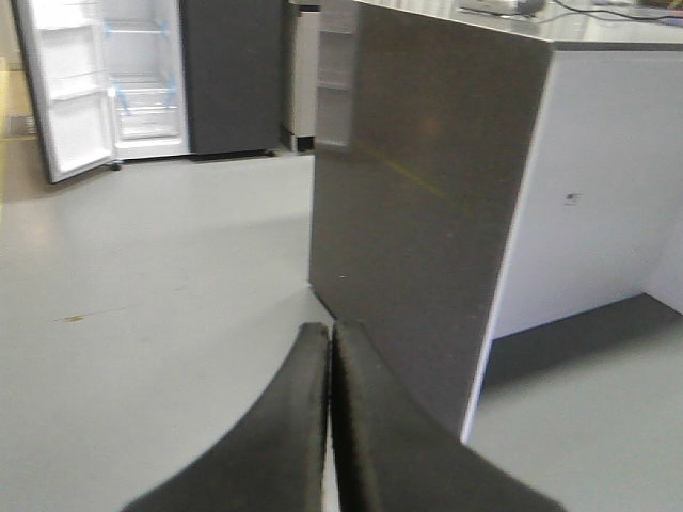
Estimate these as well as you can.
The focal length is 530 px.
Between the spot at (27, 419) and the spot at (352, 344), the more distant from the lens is the spot at (27, 419).
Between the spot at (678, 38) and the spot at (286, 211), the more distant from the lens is the spot at (286, 211).
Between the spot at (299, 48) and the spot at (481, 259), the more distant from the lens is the spot at (299, 48).
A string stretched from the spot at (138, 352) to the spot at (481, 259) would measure 1.0 m.
